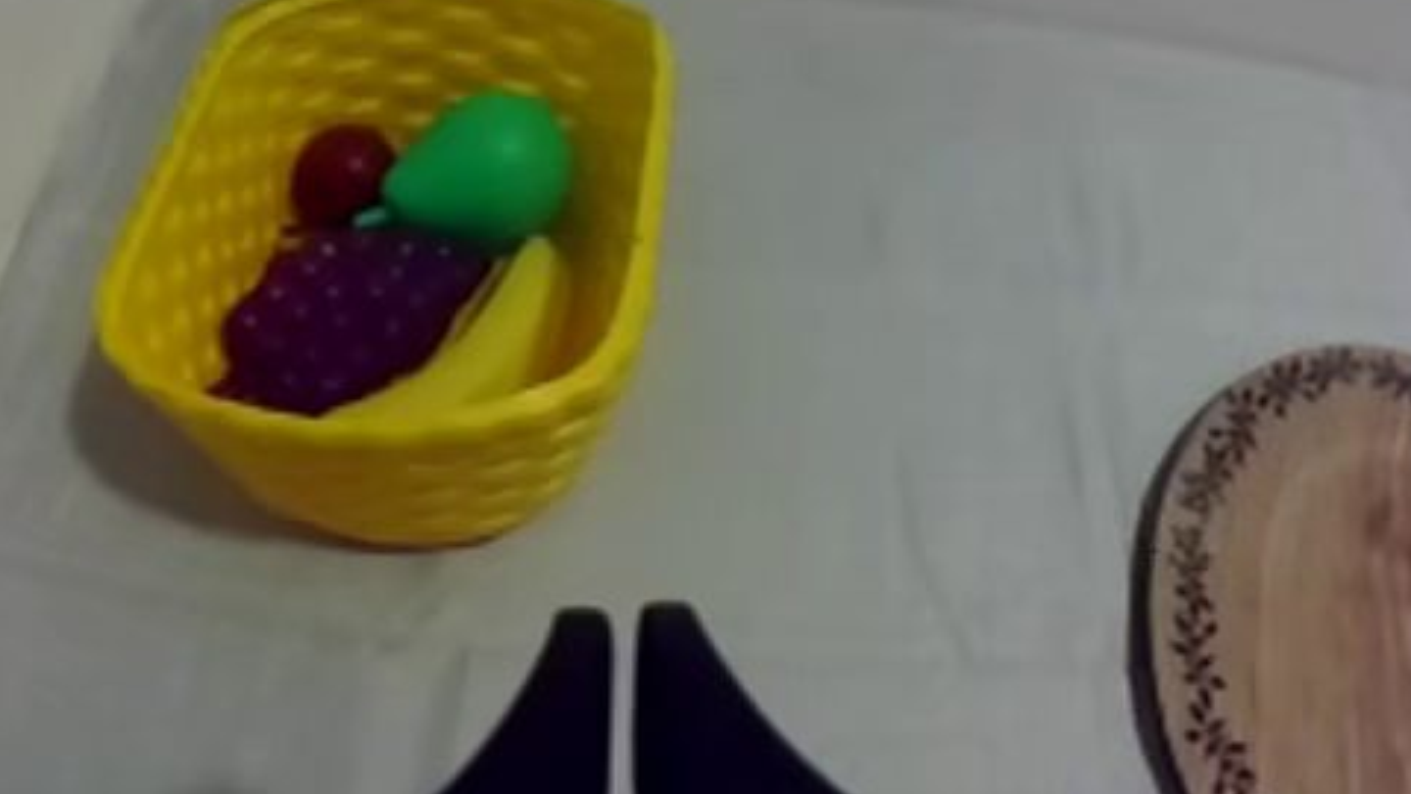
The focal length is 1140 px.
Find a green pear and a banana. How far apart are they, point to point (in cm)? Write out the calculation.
Green pear: at (486, 169), depth ≈ 45.5 cm
Banana: at (501, 333), depth ≈ 42.0 cm
Difference across the image ≈ 6.7 cm
Depth difference = 45.5 - 42.0 = 3.5 cm
Straight-line distance = sqrt(difference across the image^2 + depth difference^2) = sqrt(6.7^2 + 3.5^2) = 7.6 cm
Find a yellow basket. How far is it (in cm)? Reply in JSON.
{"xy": [554, 401], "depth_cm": 34.8}
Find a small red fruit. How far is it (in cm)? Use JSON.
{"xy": [336, 169], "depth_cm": 47.7}
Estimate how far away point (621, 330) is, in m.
0.360
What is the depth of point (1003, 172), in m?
0.530
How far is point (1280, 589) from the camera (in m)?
0.388
